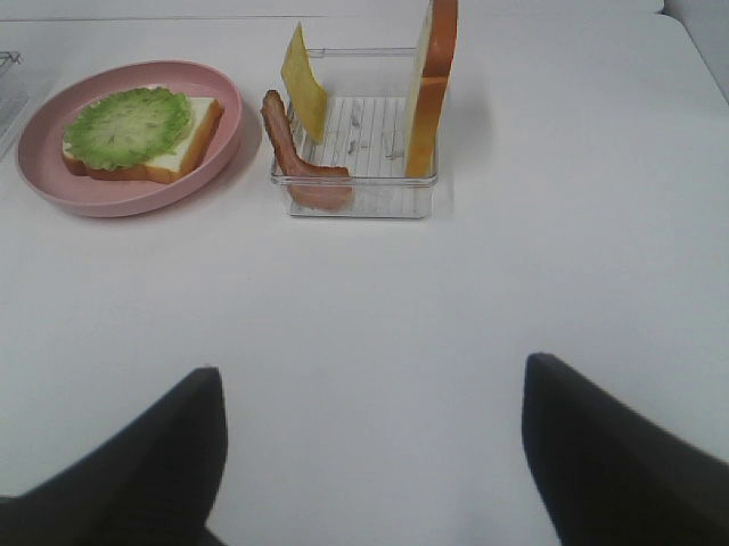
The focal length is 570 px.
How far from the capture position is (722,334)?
38.8 centimetres

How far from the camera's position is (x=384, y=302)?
0.421 meters

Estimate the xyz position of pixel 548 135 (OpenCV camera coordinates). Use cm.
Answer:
(17.1, -10.8, 53.2)

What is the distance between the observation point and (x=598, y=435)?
3.42 inches

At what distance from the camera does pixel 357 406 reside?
0.369 metres

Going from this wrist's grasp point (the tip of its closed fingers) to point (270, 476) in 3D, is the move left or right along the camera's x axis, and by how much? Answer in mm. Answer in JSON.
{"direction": "left", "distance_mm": 61}

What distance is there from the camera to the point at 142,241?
47.4cm

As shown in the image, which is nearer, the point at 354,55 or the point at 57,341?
the point at 57,341

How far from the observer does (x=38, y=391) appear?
1.281ft

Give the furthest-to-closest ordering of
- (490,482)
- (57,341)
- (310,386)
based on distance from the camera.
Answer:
(57,341), (310,386), (490,482)

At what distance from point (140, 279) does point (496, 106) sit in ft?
1.201

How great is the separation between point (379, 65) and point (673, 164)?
0.928ft

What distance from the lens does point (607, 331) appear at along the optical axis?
395 mm

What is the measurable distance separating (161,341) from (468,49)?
0.447 metres

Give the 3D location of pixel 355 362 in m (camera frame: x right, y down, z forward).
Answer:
(-0.006, 0.076, 0.390)

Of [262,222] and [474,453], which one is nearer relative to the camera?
[474,453]

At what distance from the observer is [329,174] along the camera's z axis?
486mm

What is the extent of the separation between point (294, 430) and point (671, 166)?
0.386 metres

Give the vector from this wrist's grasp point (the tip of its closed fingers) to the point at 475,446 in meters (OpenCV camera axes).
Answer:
(0.063, 0.080, 0.232)

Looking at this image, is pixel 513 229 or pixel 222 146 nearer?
pixel 513 229

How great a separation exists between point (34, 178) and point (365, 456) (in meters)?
0.376

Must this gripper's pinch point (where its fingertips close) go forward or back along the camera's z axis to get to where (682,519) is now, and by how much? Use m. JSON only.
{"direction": "back", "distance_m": 0.051}

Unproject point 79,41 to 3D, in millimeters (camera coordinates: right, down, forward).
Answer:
(-341, -251, 687)

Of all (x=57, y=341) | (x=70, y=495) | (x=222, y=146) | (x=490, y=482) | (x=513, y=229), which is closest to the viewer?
(x=70, y=495)

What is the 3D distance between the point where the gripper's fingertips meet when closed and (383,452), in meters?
0.248

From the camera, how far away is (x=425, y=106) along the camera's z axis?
433mm

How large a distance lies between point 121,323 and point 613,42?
0.567m
